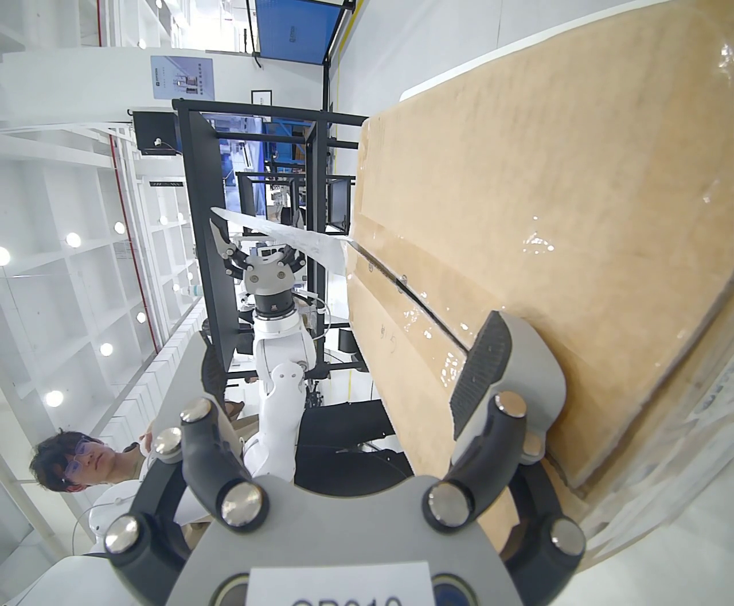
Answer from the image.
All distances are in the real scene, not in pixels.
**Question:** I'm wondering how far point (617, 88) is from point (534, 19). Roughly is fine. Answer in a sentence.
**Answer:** My estimate is 1.31 meters.

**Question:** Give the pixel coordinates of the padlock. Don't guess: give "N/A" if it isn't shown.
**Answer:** N/A

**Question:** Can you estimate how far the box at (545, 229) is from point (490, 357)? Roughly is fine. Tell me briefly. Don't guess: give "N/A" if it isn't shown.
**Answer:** Close to 0.05 meters.

